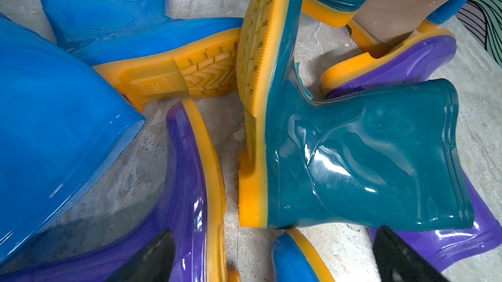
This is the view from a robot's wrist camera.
To guide a person at the camera from the dark teal boot @ x=356, y=158 to the blue boot @ x=55, y=125, do I say go right or left?

left

If this photo were flipped left to right, would the blue boot @ x=55, y=125 appear to the left or right of the dark teal boot @ x=356, y=158?

right

